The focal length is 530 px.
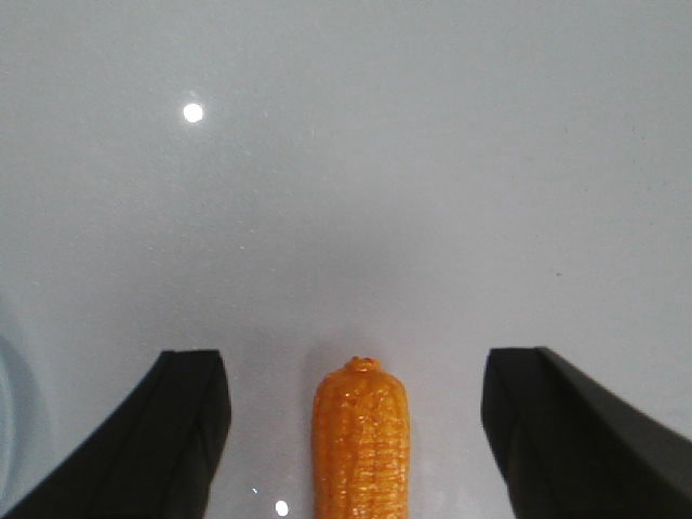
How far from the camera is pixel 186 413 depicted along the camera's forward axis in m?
0.091

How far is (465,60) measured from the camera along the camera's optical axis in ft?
1.043

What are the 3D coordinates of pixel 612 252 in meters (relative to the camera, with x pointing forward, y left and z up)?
(0.293, -0.147, -0.003)

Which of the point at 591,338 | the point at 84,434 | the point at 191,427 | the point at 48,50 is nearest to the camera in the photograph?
the point at 191,427

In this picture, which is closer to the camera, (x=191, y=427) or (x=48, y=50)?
(x=191, y=427)

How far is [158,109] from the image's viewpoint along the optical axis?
11.87 inches

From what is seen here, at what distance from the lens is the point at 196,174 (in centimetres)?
29.3

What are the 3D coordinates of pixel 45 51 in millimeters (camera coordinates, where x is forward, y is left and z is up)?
(308, 170, 112)

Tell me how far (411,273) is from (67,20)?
248 mm

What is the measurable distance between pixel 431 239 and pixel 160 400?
0.214 meters

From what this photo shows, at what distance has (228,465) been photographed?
0.259 m

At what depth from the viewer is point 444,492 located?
26.0 cm

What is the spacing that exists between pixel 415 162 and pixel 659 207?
0.138 metres

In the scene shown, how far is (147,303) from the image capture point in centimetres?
27.5

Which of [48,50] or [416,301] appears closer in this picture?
[416,301]

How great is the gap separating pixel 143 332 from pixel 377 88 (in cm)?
18.7

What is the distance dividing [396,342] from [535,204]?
0.110m

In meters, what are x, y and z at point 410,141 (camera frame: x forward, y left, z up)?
(0.304, -0.039, 0.060)

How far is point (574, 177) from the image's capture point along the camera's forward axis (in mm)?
302

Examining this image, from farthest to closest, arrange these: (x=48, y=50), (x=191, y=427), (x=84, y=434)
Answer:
(x=48, y=50)
(x=84, y=434)
(x=191, y=427)

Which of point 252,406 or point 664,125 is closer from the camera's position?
point 252,406

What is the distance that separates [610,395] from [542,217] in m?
0.219

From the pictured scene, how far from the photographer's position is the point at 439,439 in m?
0.266
